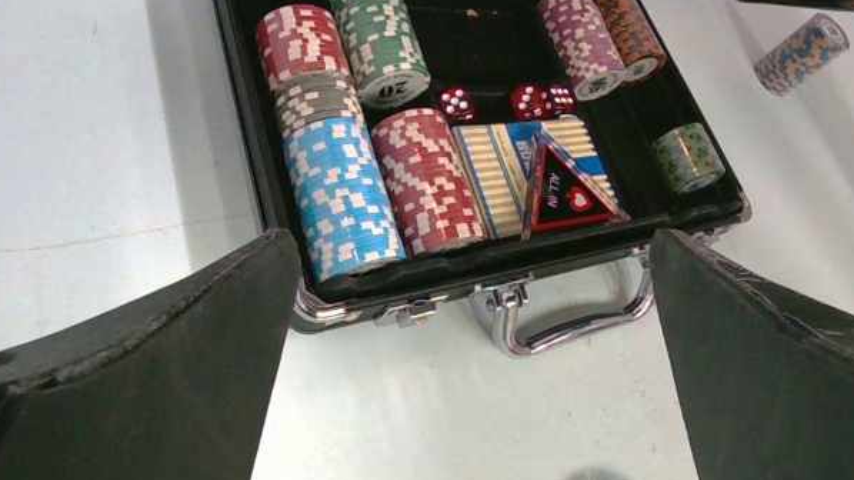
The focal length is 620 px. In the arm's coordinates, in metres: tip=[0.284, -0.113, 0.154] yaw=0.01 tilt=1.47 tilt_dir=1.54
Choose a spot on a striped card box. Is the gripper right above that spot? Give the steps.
Striped card box: at (504, 176)
Where the gripper would land: (324, 383)
Gap right in the picture ≈ 0.074 m
Gap up in the picture ≈ 0.107 m
Picture right, in the arm's axes = (cos(yaw), sin(yaw)) = (cos(0.01), sin(0.01)) = (1.000, 0.010)
Picture up, in the arm's axes = (-sin(yaw), cos(yaw)) = (-0.010, 1.000)
Move = gap right · picture right + gap up · picture up = 0.074 · (1.000, 0.010) + 0.107 · (-0.010, 1.000) = (0.073, 0.108) m
New position = tip + move = (0.284, -0.113) + (0.073, 0.108) = (0.357, -0.005) m
Distance to move = √(0.073² + 0.108²) = 0.130 m
Lined up (within 0.02 m)? 0.130 ≥ 0.02, so no
